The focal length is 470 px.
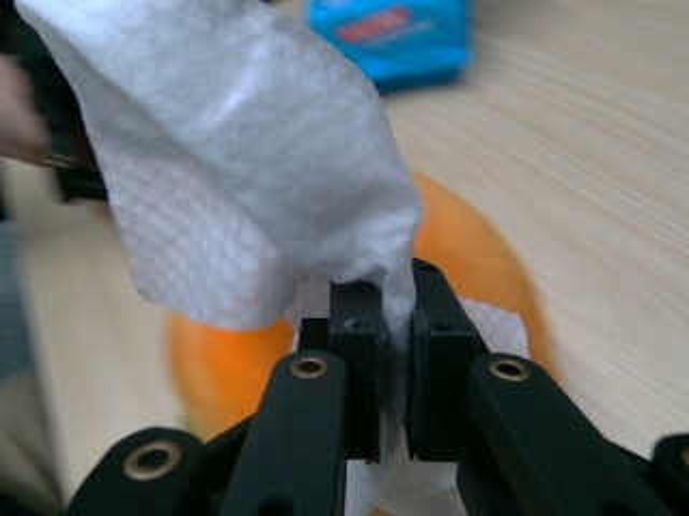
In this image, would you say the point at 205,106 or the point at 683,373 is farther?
the point at 683,373

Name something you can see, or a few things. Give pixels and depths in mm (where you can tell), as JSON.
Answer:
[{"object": "plush", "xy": [483, 259]}, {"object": "wipe", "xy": [235, 175], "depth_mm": 77}]

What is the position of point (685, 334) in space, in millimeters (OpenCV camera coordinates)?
(143, 32, 198)

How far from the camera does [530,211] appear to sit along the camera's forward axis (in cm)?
25.7

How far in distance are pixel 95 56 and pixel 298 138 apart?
3.2 cm

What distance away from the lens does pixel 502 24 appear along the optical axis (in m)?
0.399

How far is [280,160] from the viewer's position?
0.077 metres

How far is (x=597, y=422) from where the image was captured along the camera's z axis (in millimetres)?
181

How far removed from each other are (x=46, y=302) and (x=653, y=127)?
378mm

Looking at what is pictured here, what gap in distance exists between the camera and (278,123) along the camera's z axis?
0.075m

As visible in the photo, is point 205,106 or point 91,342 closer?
point 205,106

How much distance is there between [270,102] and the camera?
0.240 feet

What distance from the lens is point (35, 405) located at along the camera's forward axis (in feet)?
1.064

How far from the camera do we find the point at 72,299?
27.0cm

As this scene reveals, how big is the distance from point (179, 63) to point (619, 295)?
214mm

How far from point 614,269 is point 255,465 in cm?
22.3

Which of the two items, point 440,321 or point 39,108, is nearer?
point 440,321

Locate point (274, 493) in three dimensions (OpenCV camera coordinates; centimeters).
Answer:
(-0.7, 2.4, 4.7)
